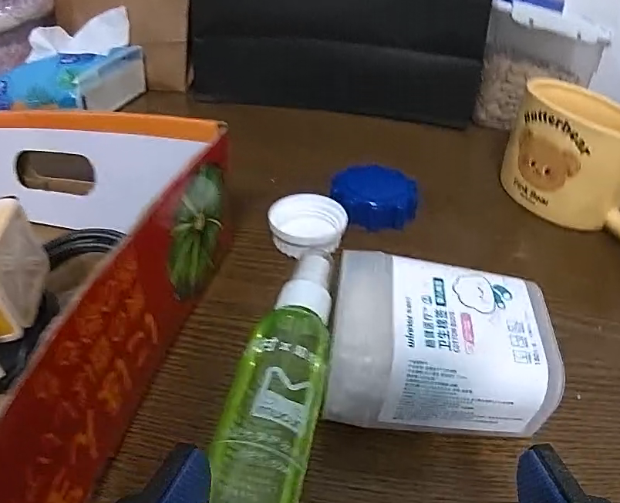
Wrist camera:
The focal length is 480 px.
whats closer to the camera the surface at <275, 142> or the surface at <93, 132>
=> the surface at <93, 132>
How far does the surface at <48, 112> lie from the point of view of this shot?
=> about 0.230 m
distance from camera to the surface at <487, 81>?
=> about 0.374 m
Who is nearer to the camera, the surface at <375, 20> or the surface at <419, 318>?
=> the surface at <419, 318>
Range to the surface at <367, 111>?
=> about 0.398 m
